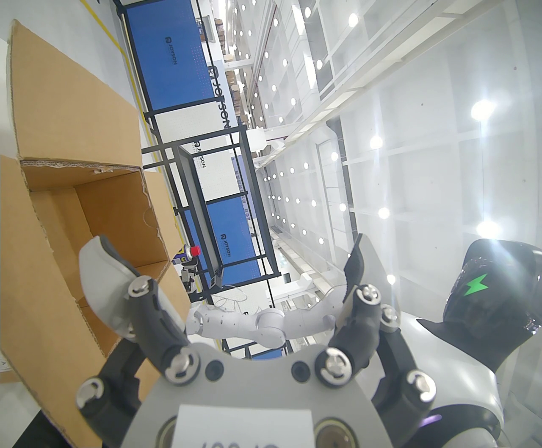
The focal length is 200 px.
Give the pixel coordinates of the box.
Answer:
[85,198]

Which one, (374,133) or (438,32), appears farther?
(374,133)

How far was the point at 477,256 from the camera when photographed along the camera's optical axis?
41.9 centimetres

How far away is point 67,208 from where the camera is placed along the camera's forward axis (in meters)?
0.396

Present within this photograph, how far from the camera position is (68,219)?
0.396 metres

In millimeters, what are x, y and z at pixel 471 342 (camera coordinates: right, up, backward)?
(412, -221, -355)

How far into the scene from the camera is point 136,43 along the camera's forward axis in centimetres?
248.7

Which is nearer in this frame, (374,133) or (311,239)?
(374,133)

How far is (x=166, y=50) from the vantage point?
2562 millimetres

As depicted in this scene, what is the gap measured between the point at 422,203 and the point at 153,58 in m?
5.317

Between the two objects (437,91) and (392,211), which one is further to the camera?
(392,211)

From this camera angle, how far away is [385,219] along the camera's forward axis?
4793 millimetres

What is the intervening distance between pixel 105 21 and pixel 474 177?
5843 millimetres

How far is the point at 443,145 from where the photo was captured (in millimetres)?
3498

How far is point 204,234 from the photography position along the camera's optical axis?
1.122 meters

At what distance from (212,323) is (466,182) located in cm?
478.3

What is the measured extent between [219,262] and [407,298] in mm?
4871

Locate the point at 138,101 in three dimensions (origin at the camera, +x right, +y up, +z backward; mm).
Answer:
(-1603, 1678, -2600)
